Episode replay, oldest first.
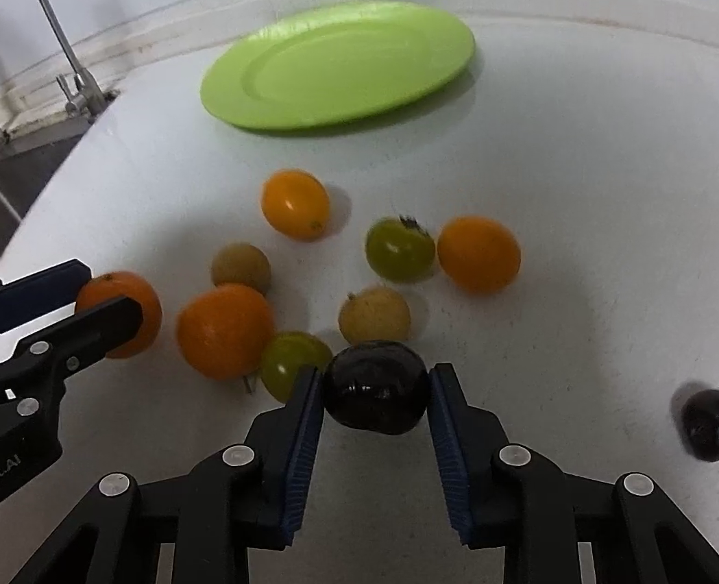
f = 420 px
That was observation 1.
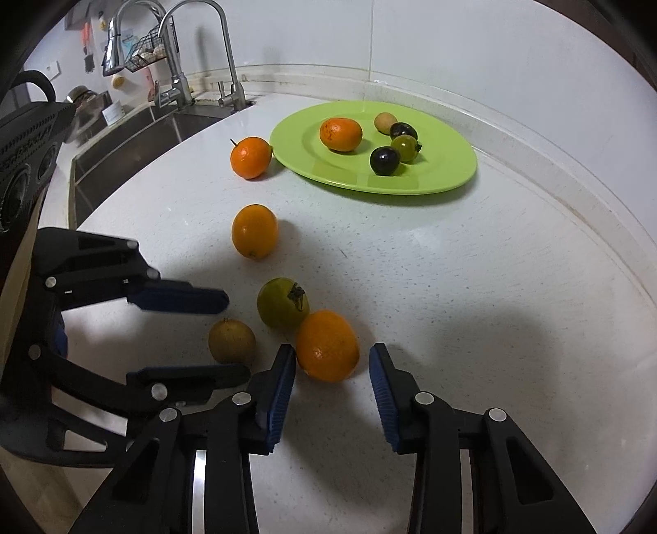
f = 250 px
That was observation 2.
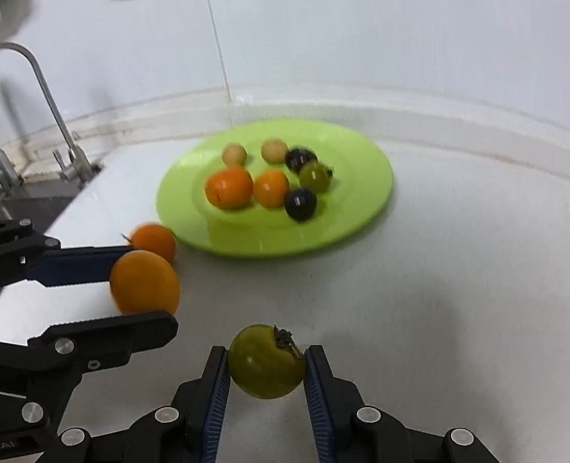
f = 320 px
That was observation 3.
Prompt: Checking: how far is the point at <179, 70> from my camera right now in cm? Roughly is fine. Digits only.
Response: 36

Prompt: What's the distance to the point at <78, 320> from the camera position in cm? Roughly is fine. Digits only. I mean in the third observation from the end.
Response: 12

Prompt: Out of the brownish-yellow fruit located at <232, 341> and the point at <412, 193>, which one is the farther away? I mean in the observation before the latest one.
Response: point at <412, 193>

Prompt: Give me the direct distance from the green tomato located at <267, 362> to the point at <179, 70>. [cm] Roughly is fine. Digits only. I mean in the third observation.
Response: 39

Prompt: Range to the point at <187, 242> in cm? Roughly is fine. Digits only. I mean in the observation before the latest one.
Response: 18

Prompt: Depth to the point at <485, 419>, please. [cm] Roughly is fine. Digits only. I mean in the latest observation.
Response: 13

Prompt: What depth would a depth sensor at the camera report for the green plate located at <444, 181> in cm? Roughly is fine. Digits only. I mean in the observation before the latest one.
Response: 19

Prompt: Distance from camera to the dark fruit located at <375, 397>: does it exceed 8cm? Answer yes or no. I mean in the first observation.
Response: Yes

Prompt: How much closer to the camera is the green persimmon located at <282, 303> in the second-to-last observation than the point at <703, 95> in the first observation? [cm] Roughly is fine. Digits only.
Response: 11

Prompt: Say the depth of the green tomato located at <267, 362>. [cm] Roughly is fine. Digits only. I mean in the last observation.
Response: 10

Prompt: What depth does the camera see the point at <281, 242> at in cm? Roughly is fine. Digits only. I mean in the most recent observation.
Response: 22

